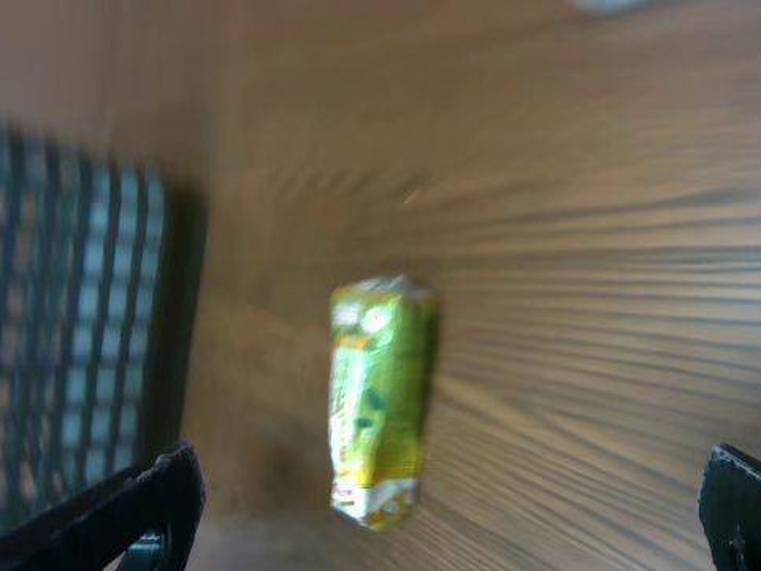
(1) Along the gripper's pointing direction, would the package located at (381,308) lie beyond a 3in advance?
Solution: yes
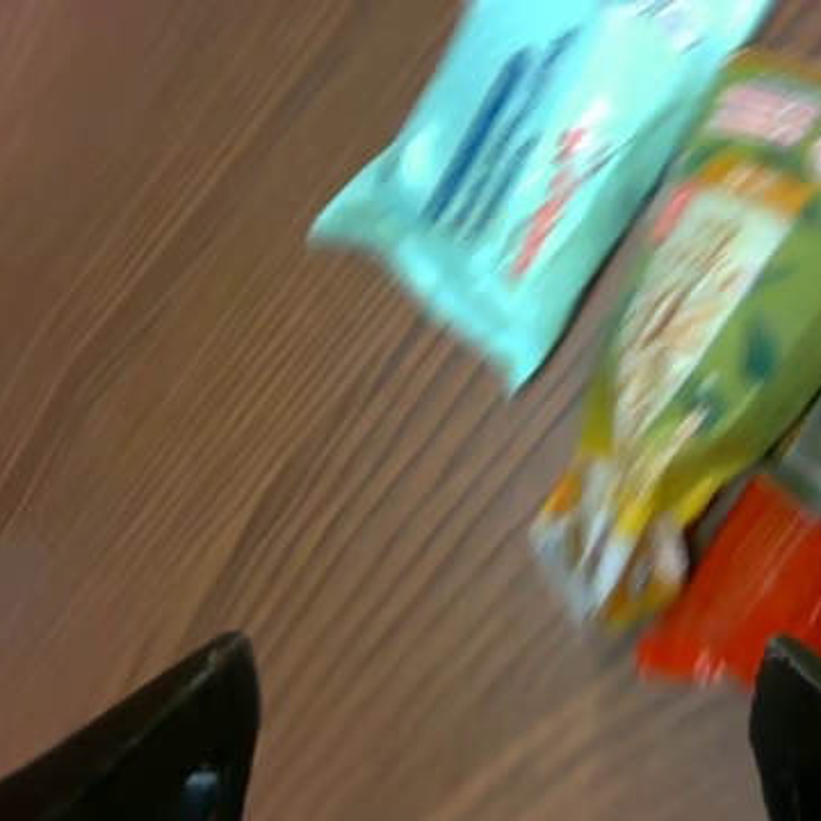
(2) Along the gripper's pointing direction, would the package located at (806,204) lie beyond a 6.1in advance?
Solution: no
